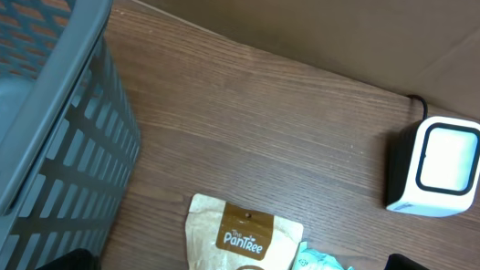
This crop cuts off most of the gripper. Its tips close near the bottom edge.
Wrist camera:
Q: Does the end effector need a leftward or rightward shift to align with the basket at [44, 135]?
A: left
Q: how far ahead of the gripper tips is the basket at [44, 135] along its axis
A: approximately 0.056 metres
